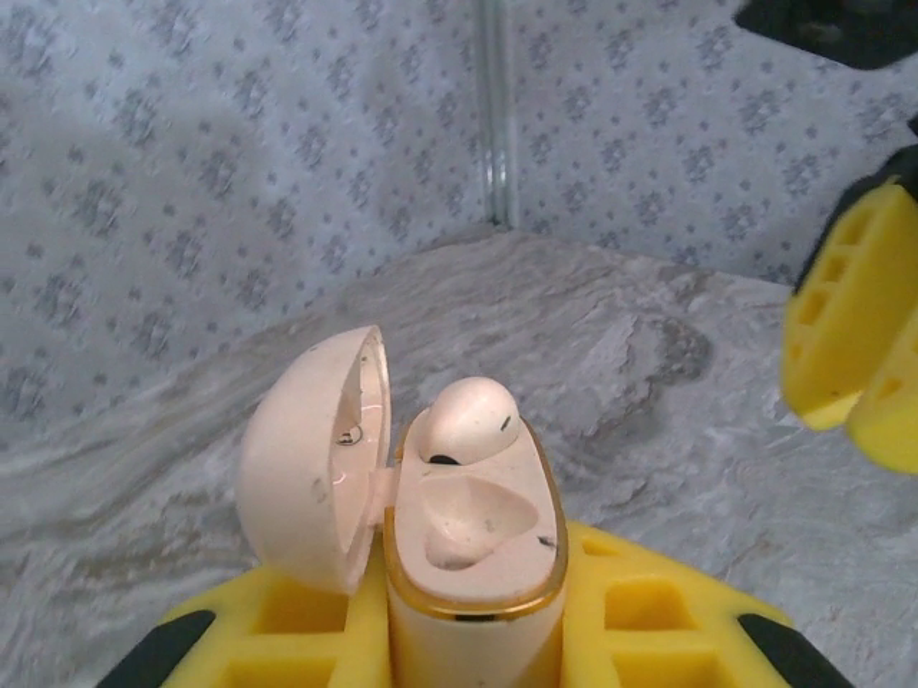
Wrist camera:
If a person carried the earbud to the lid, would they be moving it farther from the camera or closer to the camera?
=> Closer
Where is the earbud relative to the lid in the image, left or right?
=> Right
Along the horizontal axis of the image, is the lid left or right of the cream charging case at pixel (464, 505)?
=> Left
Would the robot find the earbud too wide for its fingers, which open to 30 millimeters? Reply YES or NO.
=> NO
